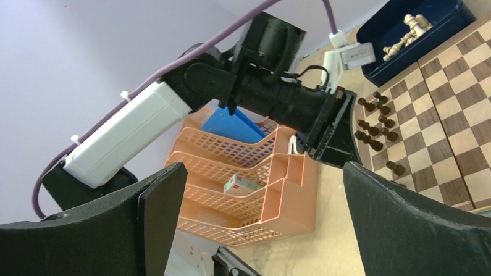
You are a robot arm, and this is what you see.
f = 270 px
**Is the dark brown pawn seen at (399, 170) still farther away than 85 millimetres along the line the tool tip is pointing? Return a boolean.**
true

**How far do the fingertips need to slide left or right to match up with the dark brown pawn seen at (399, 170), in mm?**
It's 194 millimetres right.

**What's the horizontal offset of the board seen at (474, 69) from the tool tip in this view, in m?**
Around 0.288 metres right.

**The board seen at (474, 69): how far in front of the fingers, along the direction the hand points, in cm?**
About 22.4 centimetres, forward only.

